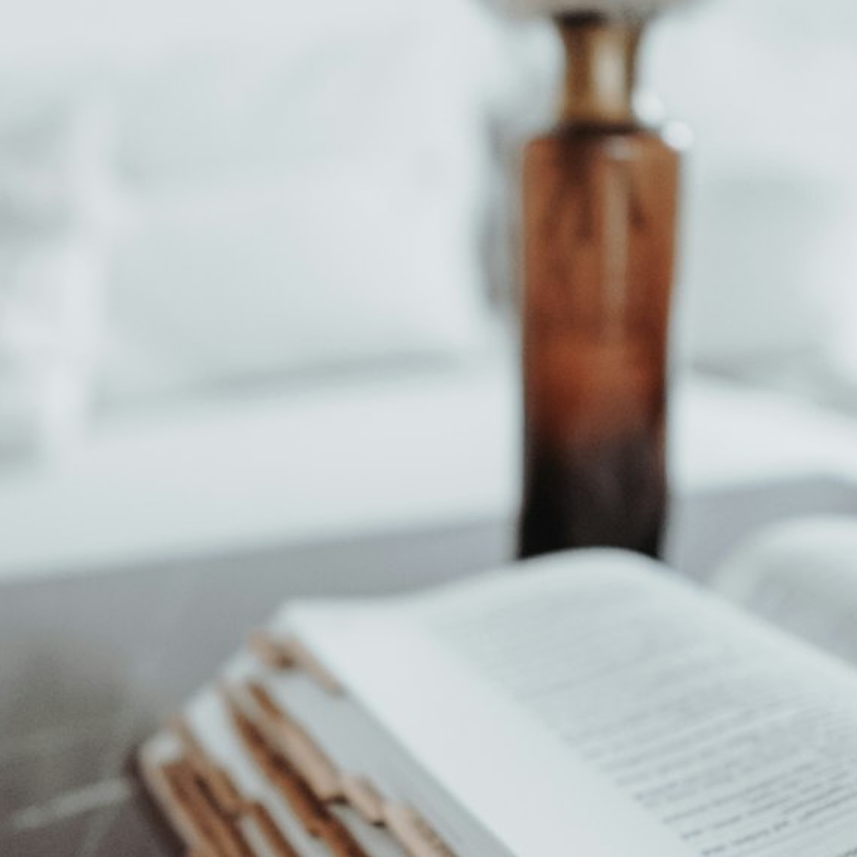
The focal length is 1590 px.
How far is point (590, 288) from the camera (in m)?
0.925
